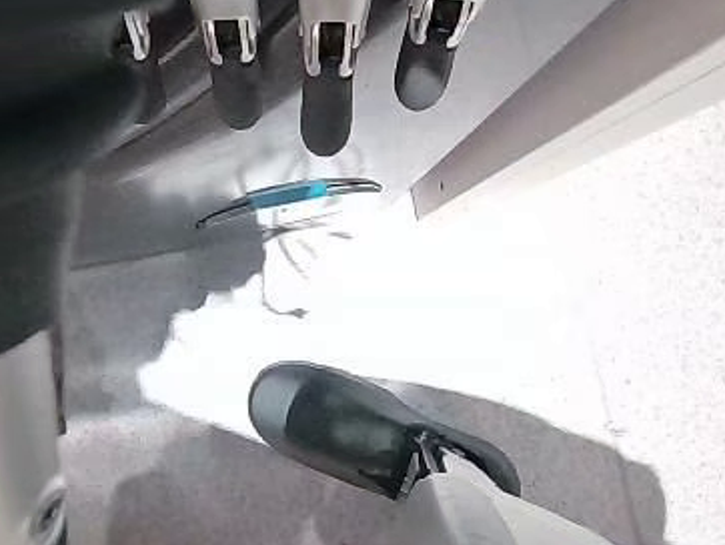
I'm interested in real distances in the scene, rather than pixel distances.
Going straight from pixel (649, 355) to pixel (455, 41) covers 0.46 m.
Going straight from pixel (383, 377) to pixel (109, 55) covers 0.47 m.
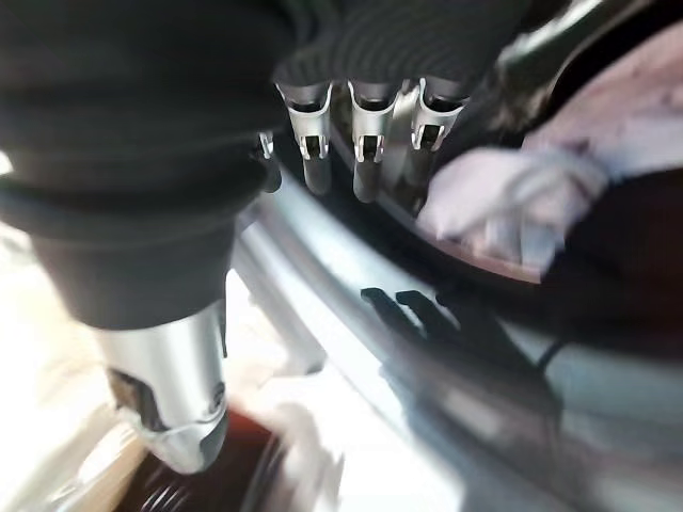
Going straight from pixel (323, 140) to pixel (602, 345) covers 0.18 m.
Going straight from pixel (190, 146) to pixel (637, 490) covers 0.22 m.
